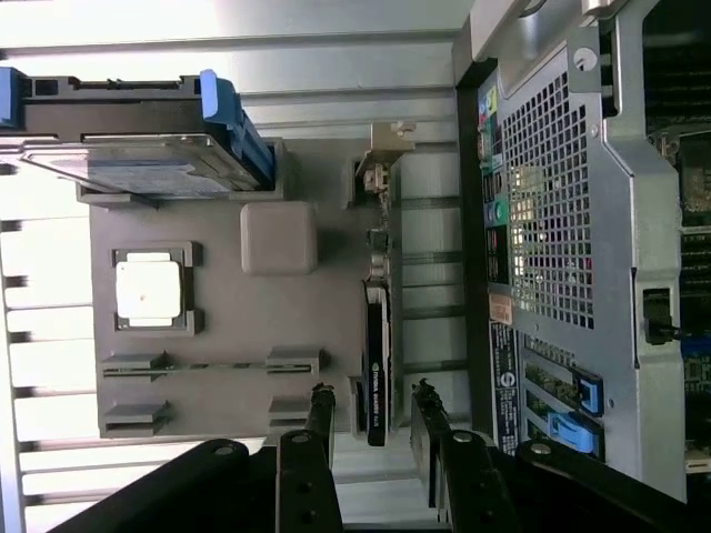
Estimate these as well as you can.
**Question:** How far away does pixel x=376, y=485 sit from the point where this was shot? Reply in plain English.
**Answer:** I'd estimate 0.321 m.

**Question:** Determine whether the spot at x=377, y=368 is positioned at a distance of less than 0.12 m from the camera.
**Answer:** no

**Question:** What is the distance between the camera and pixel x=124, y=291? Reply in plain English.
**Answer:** I'd estimate 0.289 m.

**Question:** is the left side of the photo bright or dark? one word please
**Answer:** bright

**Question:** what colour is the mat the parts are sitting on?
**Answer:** dark grey

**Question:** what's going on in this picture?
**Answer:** a black two-fingered gripper is over a grey holder with computer parts in it, next to an open metal computer chassis on a ridged metal surface.

